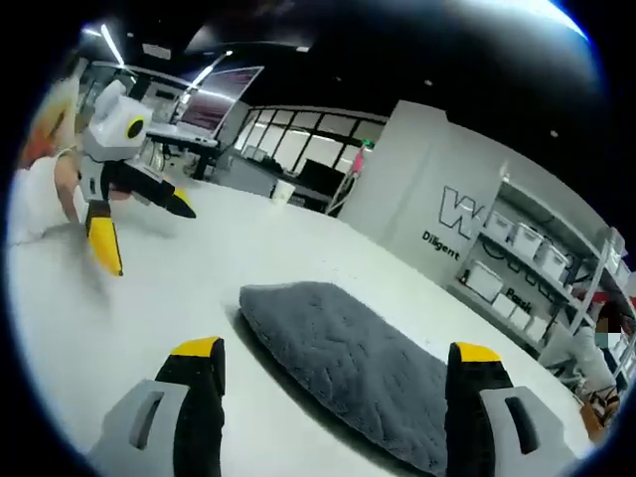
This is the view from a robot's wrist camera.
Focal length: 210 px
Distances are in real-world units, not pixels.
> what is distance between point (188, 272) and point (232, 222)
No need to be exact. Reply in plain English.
Going straight from point (188, 272) to point (232, 222) covers 8 inches.
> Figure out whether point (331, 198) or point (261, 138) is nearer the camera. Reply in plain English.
In the depth comparison of point (261, 138) and point (331, 198), the closer one is point (331, 198).
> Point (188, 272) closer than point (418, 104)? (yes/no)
yes
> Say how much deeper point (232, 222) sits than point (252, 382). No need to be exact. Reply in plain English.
The depth offset of point (232, 222) relative to point (252, 382) is 10 inches.
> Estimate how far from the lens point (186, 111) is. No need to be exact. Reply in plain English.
Measured from the camera, point (186, 111) is 19 inches away.
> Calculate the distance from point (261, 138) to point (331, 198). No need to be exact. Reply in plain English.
distance from point (261, 138) to point (331, 198) is roughly 153 inches
